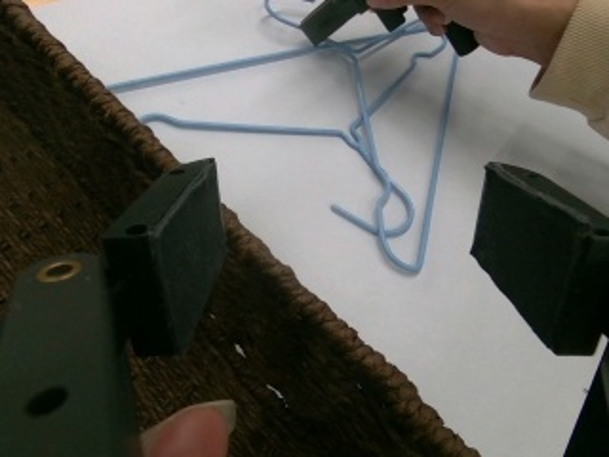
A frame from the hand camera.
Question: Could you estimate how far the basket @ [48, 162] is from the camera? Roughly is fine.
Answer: 27 cm

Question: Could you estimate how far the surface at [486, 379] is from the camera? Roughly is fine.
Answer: 25 cm

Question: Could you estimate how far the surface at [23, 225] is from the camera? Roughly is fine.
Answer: 24 cm

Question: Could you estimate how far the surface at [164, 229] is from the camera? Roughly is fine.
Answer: 8 cm

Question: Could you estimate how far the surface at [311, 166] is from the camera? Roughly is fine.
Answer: 31 cm

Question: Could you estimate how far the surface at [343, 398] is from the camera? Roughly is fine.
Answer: 14 cm

